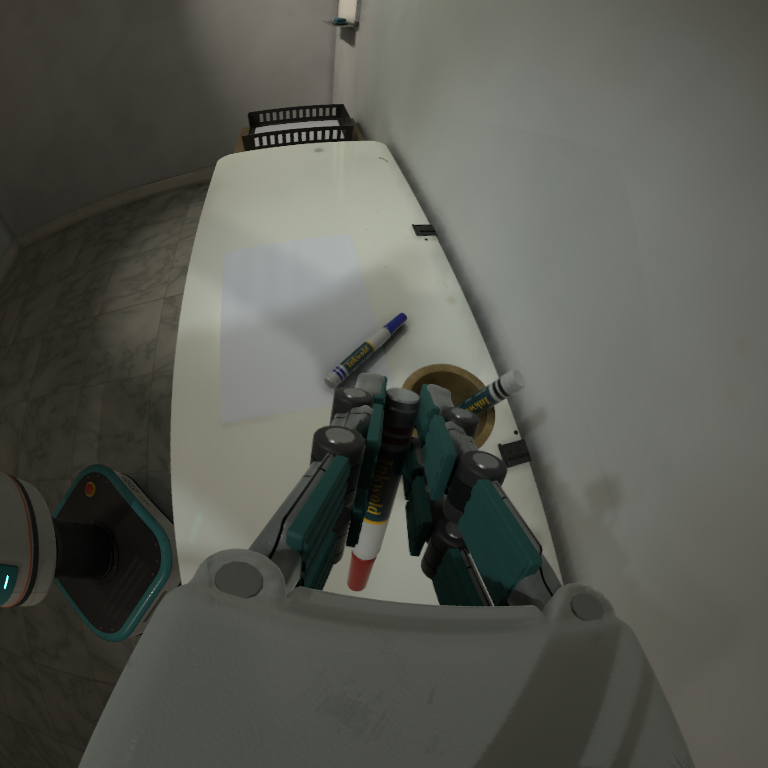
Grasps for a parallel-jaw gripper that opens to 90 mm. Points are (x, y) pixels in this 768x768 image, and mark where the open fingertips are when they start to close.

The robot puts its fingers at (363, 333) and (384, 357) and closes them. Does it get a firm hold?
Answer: Yes

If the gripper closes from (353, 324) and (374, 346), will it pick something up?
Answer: No

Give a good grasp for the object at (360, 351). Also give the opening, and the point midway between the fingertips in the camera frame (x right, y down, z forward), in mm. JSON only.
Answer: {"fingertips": [[357, 341], [379, 359]], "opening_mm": 38, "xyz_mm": [-20, -42, 424]}

